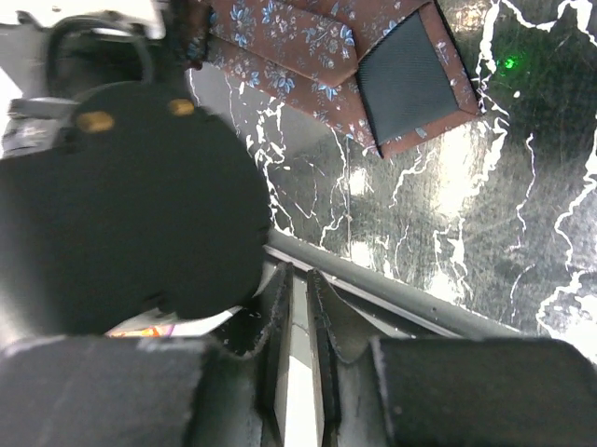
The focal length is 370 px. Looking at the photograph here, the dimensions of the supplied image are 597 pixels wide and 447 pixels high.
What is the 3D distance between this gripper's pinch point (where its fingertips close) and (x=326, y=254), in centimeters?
14.9

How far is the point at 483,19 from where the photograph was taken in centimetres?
15.4

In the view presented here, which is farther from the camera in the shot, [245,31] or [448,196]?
[245,31]

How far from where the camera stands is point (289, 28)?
0.716 feet

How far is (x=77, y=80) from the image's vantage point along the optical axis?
0.14 m

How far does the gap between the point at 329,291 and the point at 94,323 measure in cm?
6.8

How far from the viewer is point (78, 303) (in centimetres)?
6.0

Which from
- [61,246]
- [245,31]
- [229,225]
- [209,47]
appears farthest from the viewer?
[209,47]

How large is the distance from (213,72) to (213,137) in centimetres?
24.0

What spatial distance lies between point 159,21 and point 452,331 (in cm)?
23.7

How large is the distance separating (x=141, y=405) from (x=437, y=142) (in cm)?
19.1

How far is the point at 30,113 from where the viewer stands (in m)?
0.12

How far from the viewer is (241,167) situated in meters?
0.09

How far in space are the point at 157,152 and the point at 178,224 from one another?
0.63 inches

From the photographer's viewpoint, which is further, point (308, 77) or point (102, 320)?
point (308, 77)

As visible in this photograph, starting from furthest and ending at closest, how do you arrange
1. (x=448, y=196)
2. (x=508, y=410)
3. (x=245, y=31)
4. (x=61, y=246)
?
1. (x=245, y=31)
2. (x=448, y=196)
3. (x=61, y=246)
4. (x=508, y=410)

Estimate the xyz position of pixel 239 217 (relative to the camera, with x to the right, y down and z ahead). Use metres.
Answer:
(-0.015, -0.002, 0.089)

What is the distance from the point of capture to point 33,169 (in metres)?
0.06

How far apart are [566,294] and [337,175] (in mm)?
147

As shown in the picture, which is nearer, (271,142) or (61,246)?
(61,246)

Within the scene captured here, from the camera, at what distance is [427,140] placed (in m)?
0.19

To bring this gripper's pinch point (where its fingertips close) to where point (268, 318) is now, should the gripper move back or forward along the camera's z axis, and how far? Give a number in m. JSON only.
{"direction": "back", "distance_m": 0.056}

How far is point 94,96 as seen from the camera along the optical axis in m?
0.07

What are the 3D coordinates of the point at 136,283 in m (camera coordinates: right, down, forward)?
(-0.031, 0.010, 0.068)

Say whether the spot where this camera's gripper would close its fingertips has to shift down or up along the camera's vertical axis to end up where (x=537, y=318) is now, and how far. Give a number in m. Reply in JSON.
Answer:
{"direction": "down", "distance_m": 0.029}

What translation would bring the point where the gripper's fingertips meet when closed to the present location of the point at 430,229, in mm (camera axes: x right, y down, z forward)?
(78, -18, 69)

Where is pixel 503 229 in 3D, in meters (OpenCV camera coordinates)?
(0.104, 0.001, 0.187)
